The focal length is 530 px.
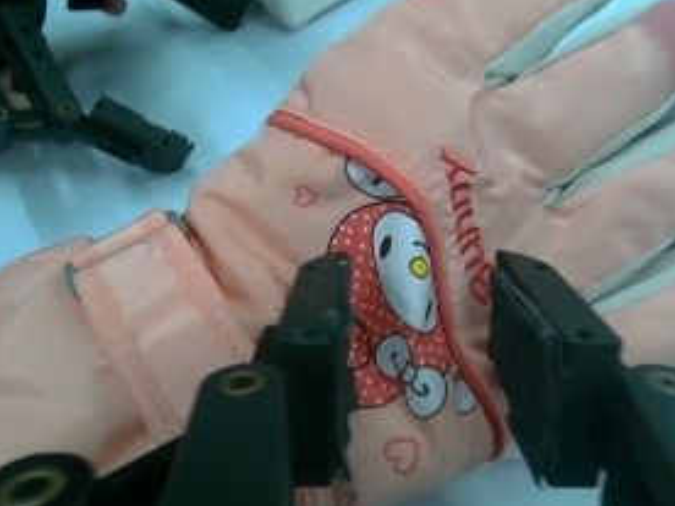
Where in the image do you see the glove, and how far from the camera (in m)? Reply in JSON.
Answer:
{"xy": [397, 255], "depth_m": 0.118}

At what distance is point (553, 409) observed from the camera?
0.073 m

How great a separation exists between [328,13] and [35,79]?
141 mm

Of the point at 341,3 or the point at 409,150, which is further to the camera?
the point at 341,3

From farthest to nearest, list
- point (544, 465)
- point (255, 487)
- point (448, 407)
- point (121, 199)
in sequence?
1. point (121, 199)
2. point (448, 407)
3. point (544, 465)
4. point (255, 487)

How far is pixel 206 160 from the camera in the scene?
0.245 m

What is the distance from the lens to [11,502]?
55 millimetres

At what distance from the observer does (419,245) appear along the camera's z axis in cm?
11.8

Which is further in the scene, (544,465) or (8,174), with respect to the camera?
(8,174)

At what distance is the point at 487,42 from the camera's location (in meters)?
0.131

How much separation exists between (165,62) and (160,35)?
0.022 meters

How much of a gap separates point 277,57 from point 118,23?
101mm

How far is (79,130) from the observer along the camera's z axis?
21.6cm

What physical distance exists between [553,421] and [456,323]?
0.044m

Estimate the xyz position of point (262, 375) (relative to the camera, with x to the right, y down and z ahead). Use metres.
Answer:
(-0.010, 0.016, 0.071)

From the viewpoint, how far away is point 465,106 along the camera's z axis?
124mm

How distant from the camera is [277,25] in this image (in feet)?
0.917

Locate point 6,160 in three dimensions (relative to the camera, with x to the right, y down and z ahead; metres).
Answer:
(-0.160, -0.045, 0.269)
